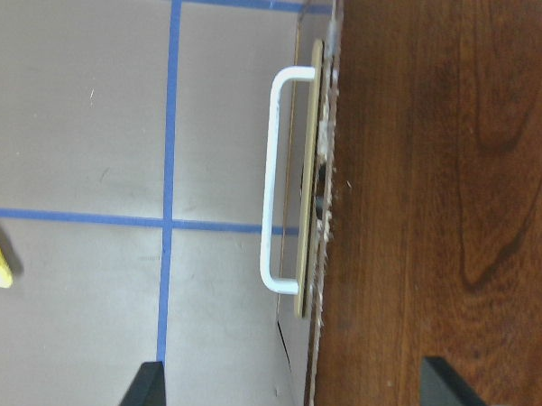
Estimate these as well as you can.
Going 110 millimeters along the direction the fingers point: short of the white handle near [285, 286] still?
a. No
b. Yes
b
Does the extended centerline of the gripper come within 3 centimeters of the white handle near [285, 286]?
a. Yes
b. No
a
